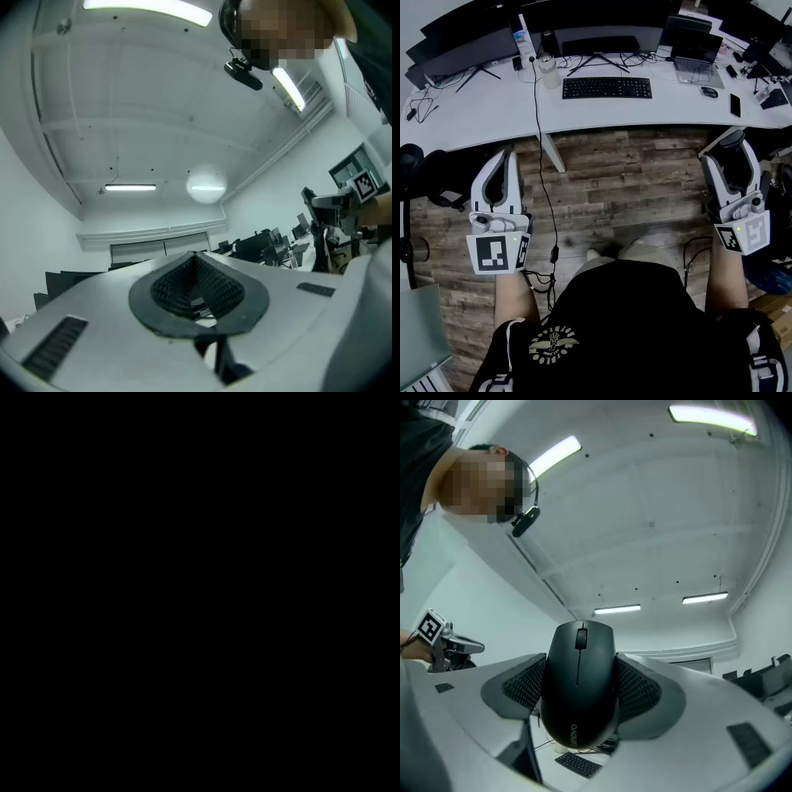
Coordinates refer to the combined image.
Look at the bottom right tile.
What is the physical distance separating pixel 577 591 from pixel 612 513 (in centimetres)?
223.9

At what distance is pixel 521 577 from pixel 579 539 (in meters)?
1.69

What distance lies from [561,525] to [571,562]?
0.82 metres

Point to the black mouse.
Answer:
[579, 683]

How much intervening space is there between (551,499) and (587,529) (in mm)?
888

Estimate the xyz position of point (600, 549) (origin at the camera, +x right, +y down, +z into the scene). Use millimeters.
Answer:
(115, -942, 2276)

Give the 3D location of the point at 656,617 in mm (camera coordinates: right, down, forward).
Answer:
(2050, 697, 3708)

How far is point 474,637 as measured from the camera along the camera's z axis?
121.1 cm

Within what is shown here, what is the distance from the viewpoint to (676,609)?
338.1 centimetres

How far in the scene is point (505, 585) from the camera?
196.4 centimetres

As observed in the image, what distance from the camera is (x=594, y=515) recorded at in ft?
6.00

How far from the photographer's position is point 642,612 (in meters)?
3.72

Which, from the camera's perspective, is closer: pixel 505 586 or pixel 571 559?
pixel 505 586

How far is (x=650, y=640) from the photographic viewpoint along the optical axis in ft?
11.16

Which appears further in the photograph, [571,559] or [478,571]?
[571,559]

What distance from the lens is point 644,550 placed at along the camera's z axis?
2208 mm

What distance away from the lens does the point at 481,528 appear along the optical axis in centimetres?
153.8

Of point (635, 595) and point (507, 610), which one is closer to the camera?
point (507, 610)
